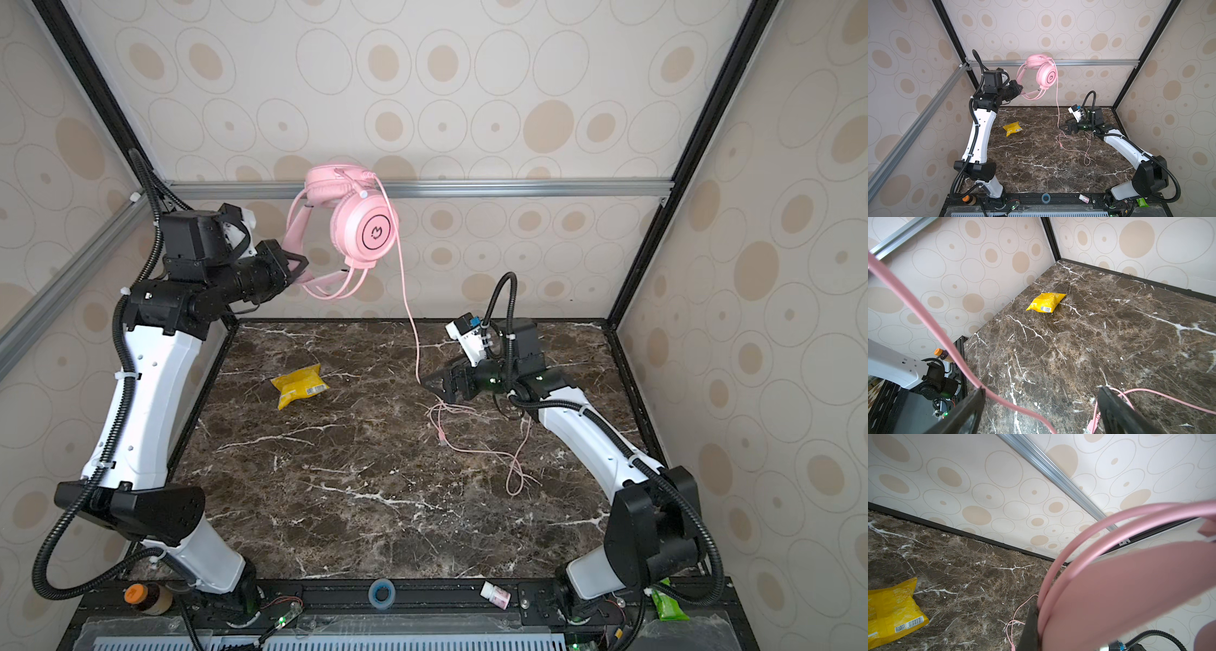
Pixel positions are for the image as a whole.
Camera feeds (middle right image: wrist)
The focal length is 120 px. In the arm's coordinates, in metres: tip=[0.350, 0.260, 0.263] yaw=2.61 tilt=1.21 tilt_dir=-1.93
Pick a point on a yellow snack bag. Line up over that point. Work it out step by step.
Yellow snack bag: at (1045, 302)
Spot straight below the gripper: (1086, 420)
Offset right in the image ≈ -0.064 m
Offset up in the image ≈ 0.337 m
Image right, in the arm's axes = (cos(yaw), sin(yaw)) = (cos(2.61), sin(2.61)) = (-0.862, 0.507)
Image up, in the arm's axes = (-sin(yaw), cos(yaw)) = (-0.507, -0.862)
Move = offset right * image right + offset up * image up = -0.064 * (-0.862, 0.507) + 0.337 * (-0.507, -0.862) = (-0.116, -0.323) m
Goal = tip + move = (0.350, 0.260) + (-0.116, -0.323) = (0.234, -0.063) m
Length of the move = sqrt((-0.116)^2 + (-0.323)^2) = 0.343 m
Lined up already (within 0.02 m)? 0.343 >= 0.02, so no
